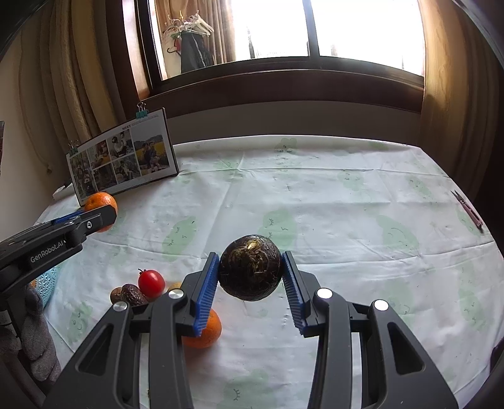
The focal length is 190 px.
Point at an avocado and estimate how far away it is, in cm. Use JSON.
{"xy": [250, 267], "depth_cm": 10.2}
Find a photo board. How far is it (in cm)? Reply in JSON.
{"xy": [121, 160], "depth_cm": 33.7}
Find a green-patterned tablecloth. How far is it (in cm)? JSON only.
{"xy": [331, 195], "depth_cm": 25.4}
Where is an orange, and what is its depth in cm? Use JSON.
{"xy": [100, 201], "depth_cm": 14.2}
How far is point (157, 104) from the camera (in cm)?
65.1
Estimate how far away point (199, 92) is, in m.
0.61
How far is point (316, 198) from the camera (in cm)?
25.4
